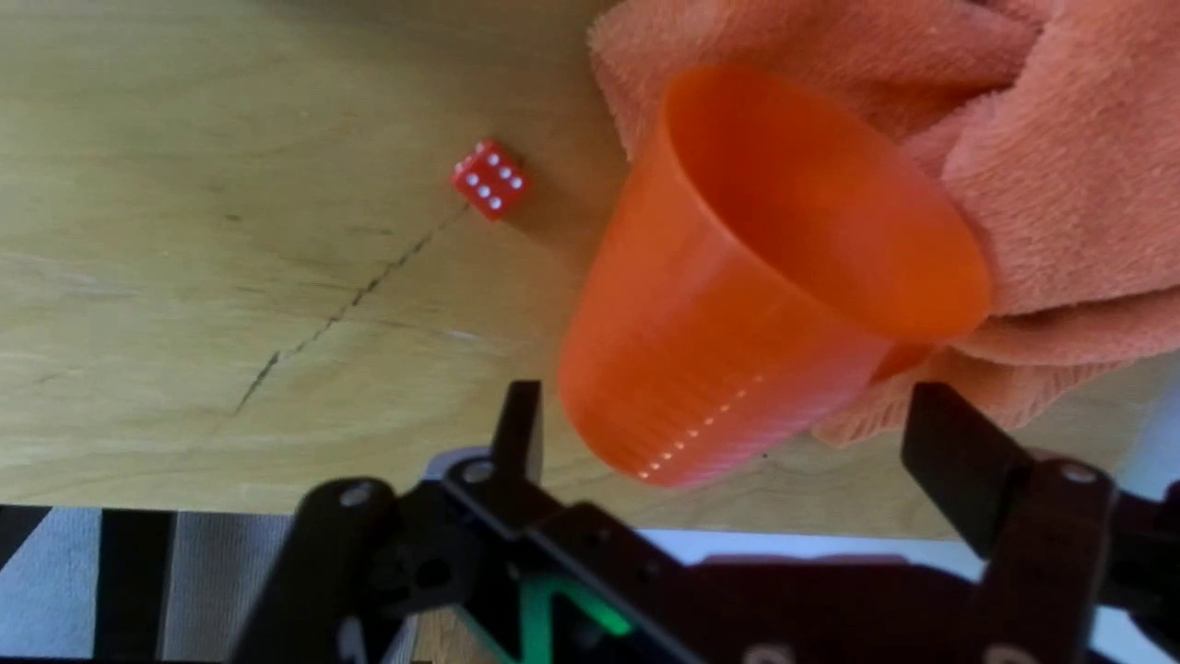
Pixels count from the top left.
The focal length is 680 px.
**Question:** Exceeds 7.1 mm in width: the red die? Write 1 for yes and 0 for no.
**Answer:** 1

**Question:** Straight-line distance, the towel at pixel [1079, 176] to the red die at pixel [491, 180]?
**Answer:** It comes to 128 mm.

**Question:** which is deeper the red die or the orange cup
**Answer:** The farther one is the red die.

